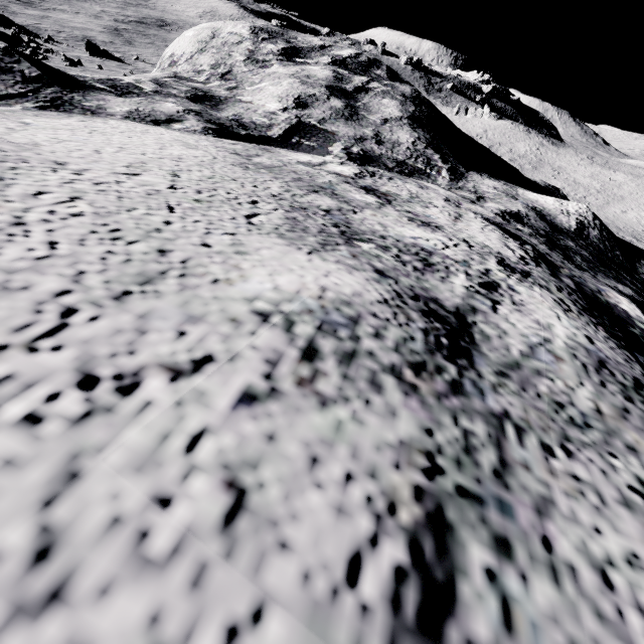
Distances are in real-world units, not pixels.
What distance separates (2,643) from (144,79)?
14.6 feet

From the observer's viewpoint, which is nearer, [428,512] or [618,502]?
[428,512]

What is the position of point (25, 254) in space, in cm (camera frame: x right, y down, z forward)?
(-55, -13, 59)

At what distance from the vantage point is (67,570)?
0.91 ft

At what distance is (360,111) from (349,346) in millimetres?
3896

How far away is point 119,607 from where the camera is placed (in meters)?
0.27

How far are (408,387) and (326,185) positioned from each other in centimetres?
133

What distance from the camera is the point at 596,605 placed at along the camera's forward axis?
40cm

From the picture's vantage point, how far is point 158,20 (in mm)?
77000

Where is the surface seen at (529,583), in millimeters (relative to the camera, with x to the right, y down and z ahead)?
(256, 321, 396)

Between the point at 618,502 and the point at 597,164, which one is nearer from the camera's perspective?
the point at 618,502

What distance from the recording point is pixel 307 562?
0.34 m

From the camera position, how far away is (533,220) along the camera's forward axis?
224 centimetres

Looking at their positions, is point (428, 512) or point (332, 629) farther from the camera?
point (428, 512)

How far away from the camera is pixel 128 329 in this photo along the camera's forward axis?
0.52 metres

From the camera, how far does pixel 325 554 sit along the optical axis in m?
0.35

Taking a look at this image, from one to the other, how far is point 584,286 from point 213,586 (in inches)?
67.2

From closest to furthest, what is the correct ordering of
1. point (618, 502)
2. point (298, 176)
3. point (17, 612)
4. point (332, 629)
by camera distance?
point (17, 612)
point (332, 629)
point (618, 502)
point (298, 176)

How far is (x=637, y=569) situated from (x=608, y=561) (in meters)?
0.05

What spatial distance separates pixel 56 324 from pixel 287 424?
0.38 metres

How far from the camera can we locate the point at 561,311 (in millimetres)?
1083

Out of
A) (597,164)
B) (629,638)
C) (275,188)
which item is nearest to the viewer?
(629,638)

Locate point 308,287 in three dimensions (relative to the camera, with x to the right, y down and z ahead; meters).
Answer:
(-0.03, -0.08, 0.75)
